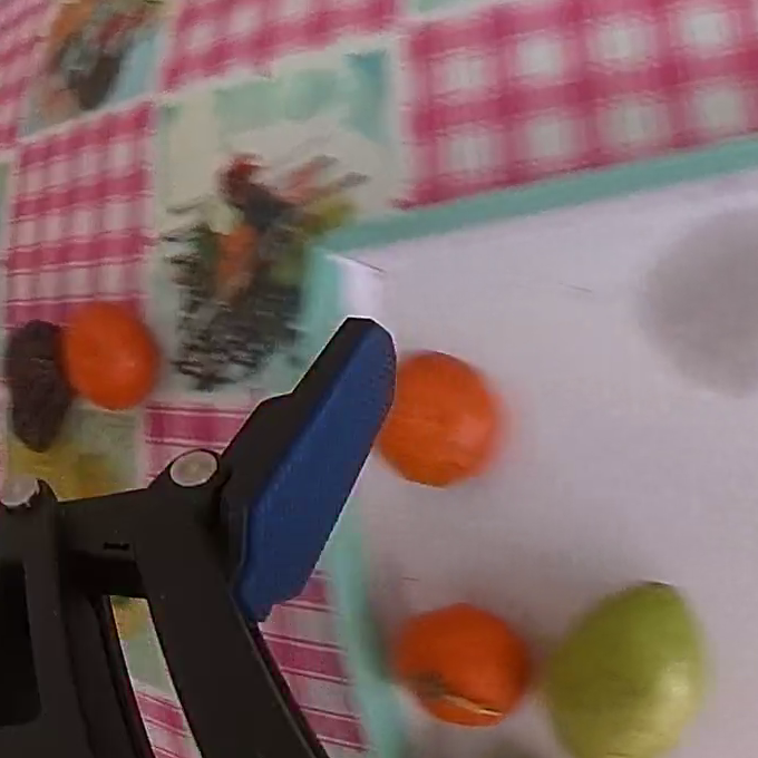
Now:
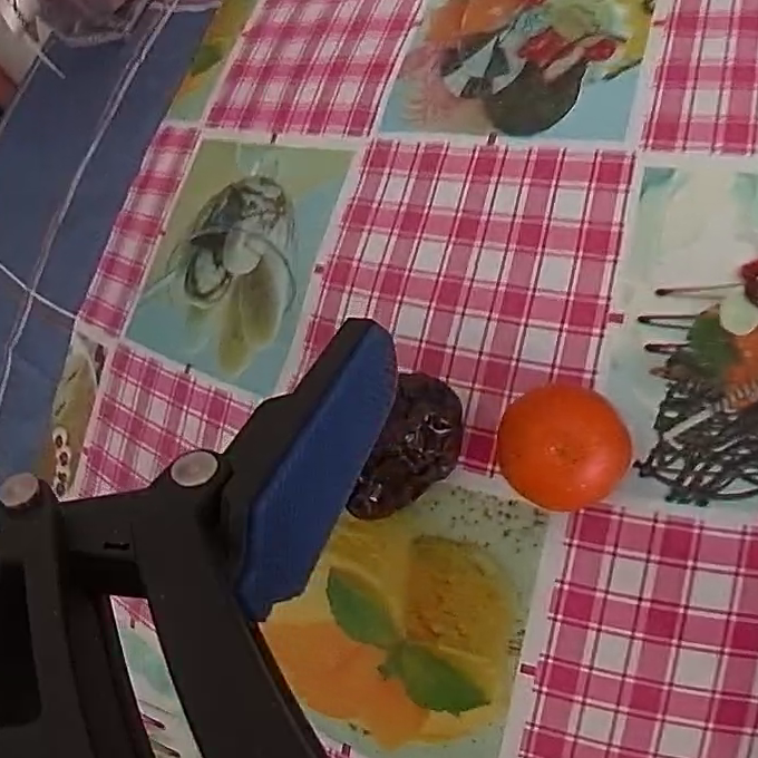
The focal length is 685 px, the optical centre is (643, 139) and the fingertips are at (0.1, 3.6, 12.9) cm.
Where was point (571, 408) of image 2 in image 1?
[95, 319]
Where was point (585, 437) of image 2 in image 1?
[109, 342]
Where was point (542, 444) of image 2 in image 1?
[83, 354]
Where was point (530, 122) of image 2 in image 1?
[102, 95]
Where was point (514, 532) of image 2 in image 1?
[118, 438]
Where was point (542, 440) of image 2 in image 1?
[83, 352]
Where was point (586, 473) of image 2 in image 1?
[116, 373]
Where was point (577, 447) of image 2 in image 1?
[106, 352]
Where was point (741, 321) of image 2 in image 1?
[223, 222]
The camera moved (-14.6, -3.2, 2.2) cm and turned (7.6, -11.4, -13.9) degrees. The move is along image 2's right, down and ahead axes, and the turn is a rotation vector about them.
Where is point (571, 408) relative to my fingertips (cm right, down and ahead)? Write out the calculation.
In image 1: (95, 319)
Lens distortion: too large to triangulate
Depth by eye ≈ 18.2 cm
Right of the camera ≈ -2.0 cm
Down from the camera ≈ 7.6 cm
From the fingertips = (right, down, depth) − fingertips = (-2.0, 7.6, 18.2) − (0.1, 3.6, 12.9) = (-2.1, 4.0, 5.3) cm
Between the fingers? no
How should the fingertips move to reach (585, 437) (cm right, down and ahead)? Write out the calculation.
In image 1: (109, 342)
Lens distortion: too large to triangulate
Depth by eye ≈ 17.7 cm
Right of the camera ≈ -1.6 cm
Down from the camera ≈ 8.2 cm
From the fingertips = (right, down, depth) − fingertips = (-1.6, 8.2, 17.7) − (0.1, 3.6, 12.9) = (-1.7, 4.6, 4.8) cm
Between the fingers? no
